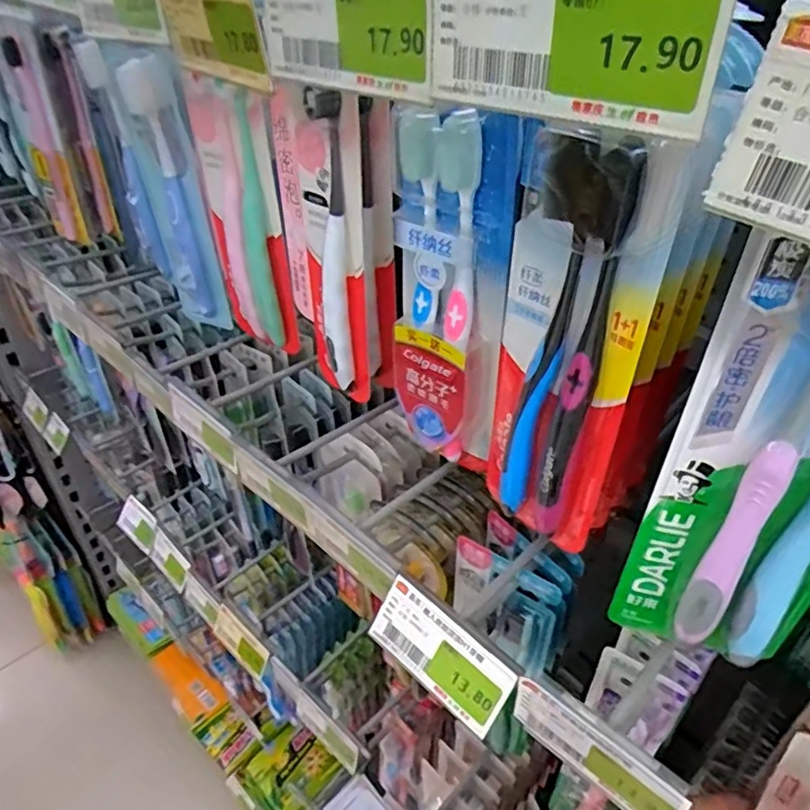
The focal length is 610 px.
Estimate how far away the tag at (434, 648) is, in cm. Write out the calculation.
Edge pixels: (381, 604), (501, 708)
Actual size ~ 8.3 cm
Size in the image = sqrt((501 - 381)**2 + (708 - 604)**2) = 159 px
Depth = focal length * actual size / size in the image = 610 * 8.3 / 159 = 31.8 cm
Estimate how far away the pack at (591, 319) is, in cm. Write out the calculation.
Edge pixels: (673, 139), (556, 544)
Actual size ~ 17.4 cm
Size in the image = sqrt((673 - 556)**2 + (544 - 139)**2) = 422 px
Depth = focal length * actual size / size in the image = 610 * 17.4 / 422 = 25.2 cm
